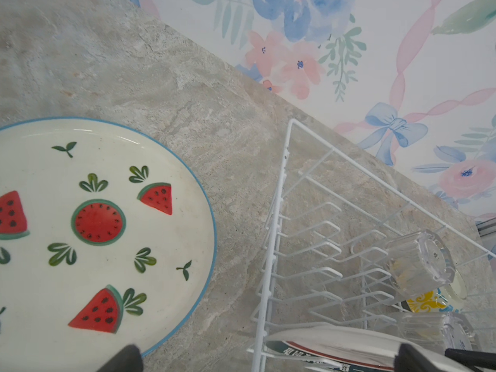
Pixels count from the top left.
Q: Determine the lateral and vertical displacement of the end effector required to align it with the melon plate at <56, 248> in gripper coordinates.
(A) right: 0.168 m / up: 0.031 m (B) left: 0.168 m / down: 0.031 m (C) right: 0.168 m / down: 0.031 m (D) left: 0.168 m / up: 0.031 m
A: (B) left: 0.168 m / down: 0.031 m
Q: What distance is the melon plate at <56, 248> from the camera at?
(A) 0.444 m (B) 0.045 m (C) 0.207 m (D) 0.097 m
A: (C) 0.207 m
